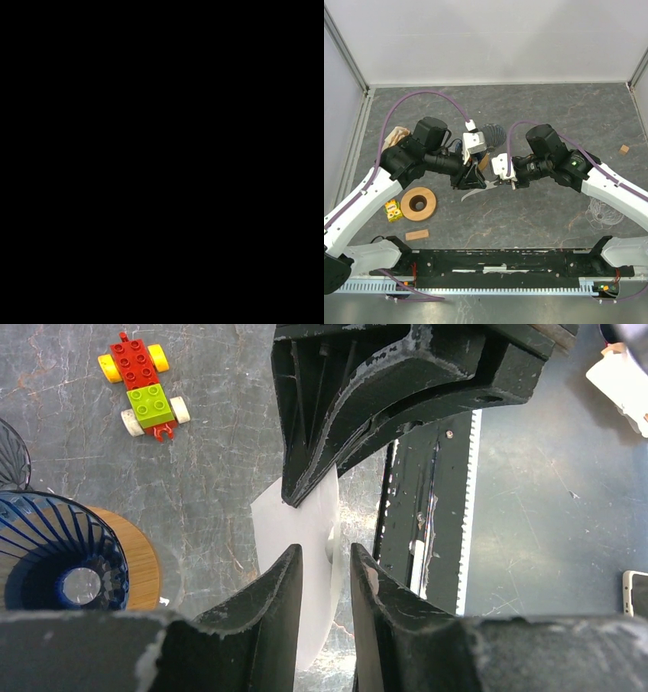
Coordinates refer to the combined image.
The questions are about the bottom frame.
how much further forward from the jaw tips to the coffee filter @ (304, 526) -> Around 2.1 centimetres
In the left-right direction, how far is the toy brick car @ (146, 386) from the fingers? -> Left: 17.5 centimetres
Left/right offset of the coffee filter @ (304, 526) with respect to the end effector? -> Left: 1.1 centimetres
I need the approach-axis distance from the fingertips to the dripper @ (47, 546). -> Around 2.4 centimetres
